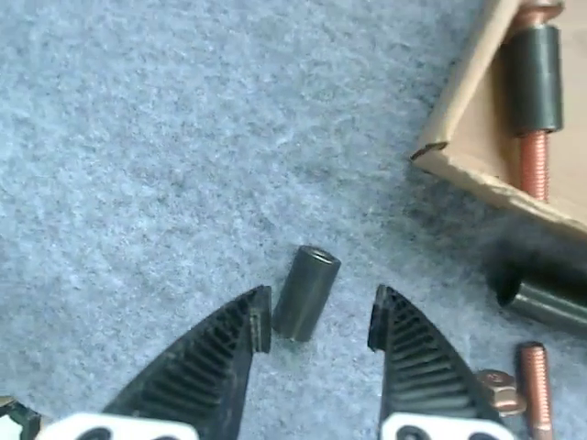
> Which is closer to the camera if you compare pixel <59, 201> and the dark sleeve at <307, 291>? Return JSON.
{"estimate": "dark sleeve at <307, 291>"}
